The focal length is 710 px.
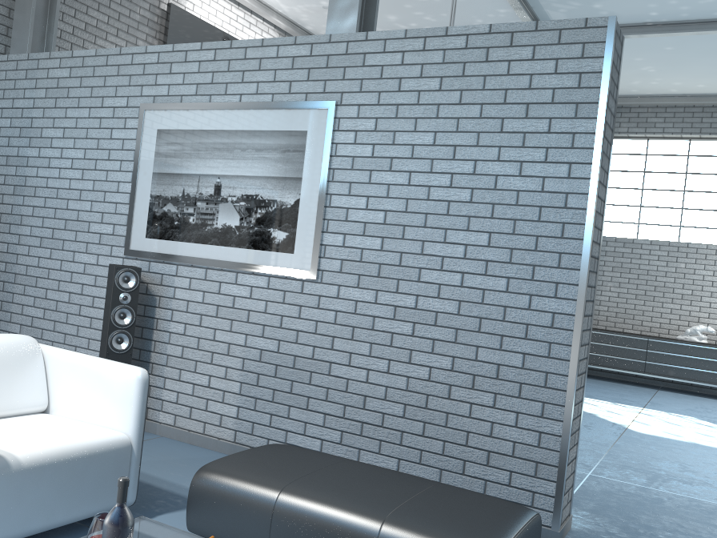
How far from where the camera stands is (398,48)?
384cm

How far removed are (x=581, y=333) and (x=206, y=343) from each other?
2232 mm

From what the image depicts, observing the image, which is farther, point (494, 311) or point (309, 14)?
point (309, 14)

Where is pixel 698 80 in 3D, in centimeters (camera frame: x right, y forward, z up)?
(430, 899, 238)

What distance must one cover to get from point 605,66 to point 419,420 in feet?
6.44

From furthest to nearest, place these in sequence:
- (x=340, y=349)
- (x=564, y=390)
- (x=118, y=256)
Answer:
(x=118, y=256)
(x=340, y=349)
(x=564, y=390)

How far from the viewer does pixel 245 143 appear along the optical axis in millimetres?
4268

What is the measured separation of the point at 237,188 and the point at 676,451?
408 centimetres

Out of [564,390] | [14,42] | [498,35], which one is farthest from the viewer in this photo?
[14,42]

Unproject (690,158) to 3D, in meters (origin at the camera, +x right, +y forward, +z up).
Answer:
(4.66, 10.01, 1.55)

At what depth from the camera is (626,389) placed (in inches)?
360

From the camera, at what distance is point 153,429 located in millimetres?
4502

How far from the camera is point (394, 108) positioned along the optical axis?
384 centimetres

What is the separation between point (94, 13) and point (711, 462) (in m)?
6.28

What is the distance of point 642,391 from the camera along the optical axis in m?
9.16

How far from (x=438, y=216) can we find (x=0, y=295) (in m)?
3.49

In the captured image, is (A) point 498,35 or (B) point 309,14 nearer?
(A) point 498,35

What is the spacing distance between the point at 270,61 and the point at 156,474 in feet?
7.98

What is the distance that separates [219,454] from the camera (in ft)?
13.8

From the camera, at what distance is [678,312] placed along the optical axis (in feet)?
32.2

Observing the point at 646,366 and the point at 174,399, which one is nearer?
the point at 174,399

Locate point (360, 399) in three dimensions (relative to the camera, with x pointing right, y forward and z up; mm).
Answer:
(11, 3849, -710)

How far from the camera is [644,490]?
176 inches
